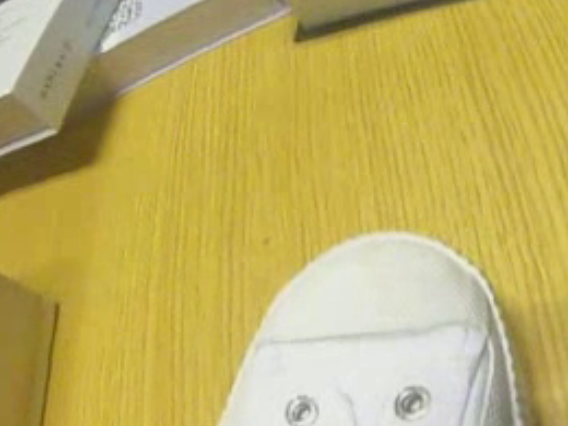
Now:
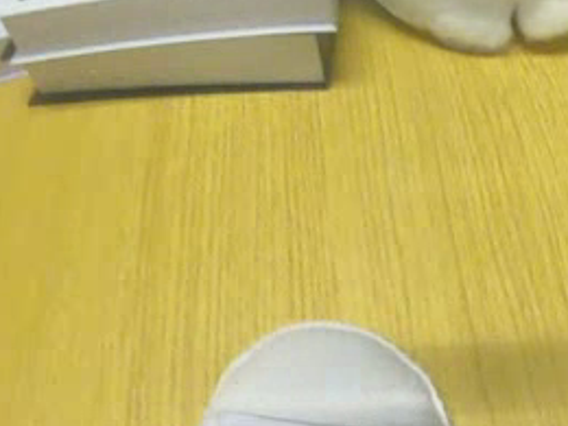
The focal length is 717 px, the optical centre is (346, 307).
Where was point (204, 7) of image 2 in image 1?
out of view
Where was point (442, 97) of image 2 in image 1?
out of view
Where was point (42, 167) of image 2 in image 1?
[335, 94]
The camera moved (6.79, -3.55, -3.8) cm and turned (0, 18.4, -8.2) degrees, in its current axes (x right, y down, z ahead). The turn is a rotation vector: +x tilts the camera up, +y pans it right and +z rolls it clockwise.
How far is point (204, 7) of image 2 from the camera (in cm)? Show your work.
In image 1: out of view, so can't triangulate
Estimated depth ≈ 28.8 cm
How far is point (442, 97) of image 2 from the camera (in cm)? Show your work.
In image 1: out of view, so can't triangulate
Estimated depth ≈ 32.0 cm
